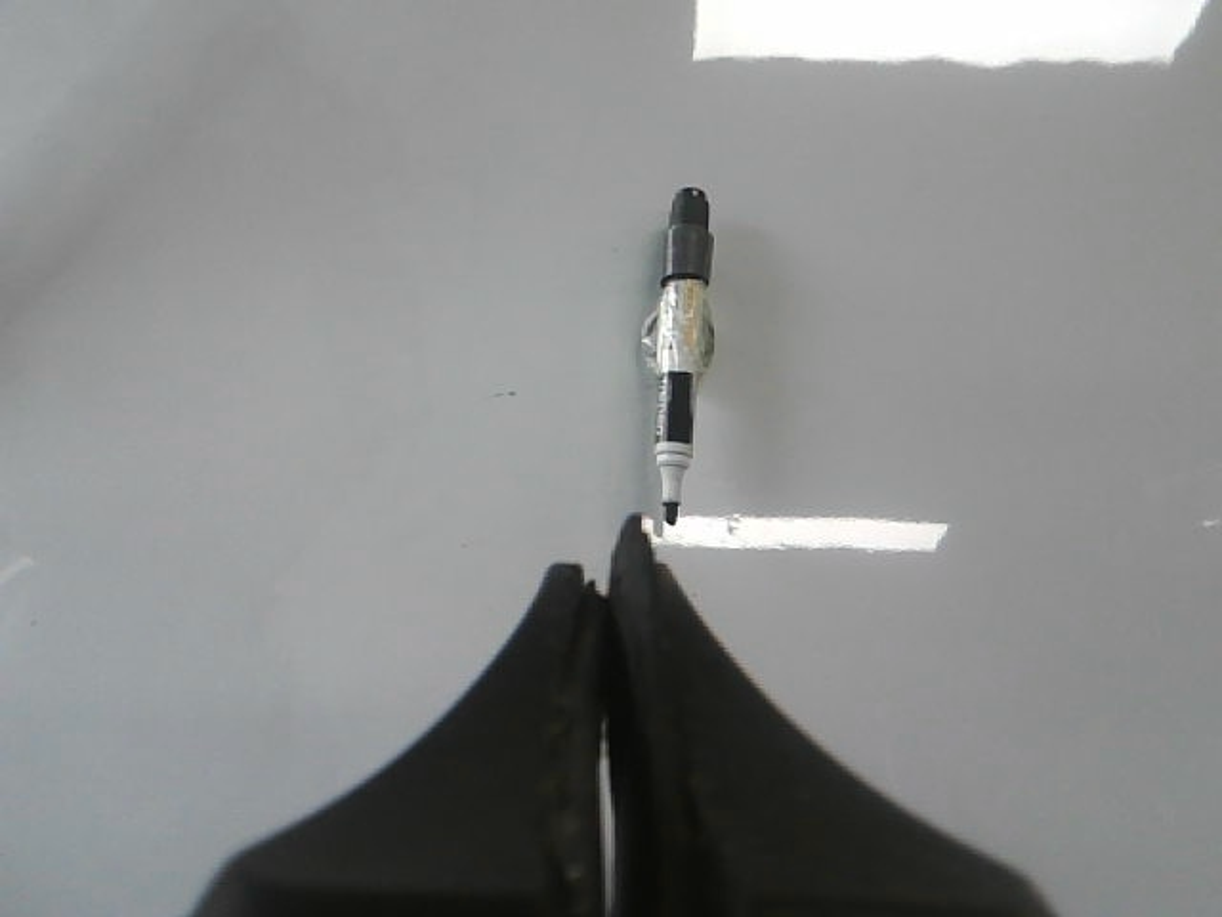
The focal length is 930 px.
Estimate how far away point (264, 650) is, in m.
0.35
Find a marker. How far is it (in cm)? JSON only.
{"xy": [680, 325], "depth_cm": 36.4}
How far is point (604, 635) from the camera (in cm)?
11.8
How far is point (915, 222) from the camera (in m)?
0.40
